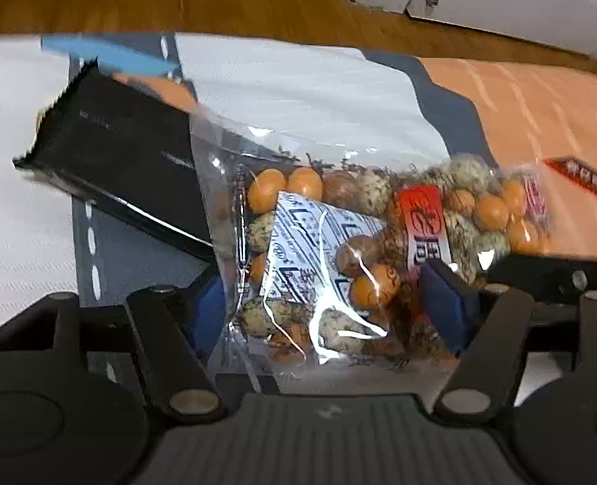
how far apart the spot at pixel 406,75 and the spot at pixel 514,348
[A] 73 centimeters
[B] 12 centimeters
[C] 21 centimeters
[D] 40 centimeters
C

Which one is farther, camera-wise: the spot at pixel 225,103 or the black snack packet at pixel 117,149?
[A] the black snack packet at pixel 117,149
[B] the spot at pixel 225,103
B

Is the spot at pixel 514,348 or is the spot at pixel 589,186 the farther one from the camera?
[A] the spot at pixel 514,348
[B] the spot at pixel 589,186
B

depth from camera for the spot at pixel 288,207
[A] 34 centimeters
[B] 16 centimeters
B

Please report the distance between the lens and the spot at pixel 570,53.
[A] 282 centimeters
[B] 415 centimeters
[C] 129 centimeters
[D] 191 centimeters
C

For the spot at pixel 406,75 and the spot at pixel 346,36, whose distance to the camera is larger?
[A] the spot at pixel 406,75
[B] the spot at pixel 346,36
B

